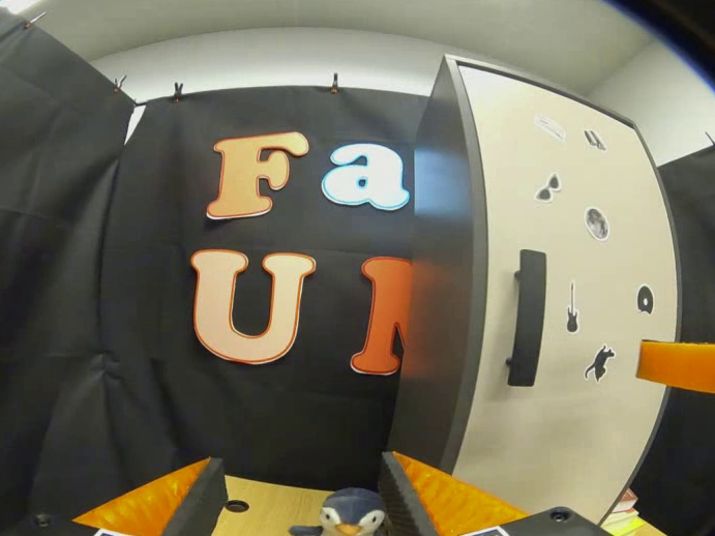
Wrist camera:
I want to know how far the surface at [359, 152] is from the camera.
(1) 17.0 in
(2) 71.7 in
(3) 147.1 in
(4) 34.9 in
4

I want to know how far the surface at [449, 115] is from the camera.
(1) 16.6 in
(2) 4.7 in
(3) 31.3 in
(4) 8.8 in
1

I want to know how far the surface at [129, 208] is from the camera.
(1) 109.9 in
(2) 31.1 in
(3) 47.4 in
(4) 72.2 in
2

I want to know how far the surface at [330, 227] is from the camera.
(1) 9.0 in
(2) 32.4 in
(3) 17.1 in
2

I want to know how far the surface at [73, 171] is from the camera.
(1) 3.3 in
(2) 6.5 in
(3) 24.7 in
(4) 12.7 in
3

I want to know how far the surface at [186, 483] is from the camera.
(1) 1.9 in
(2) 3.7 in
2

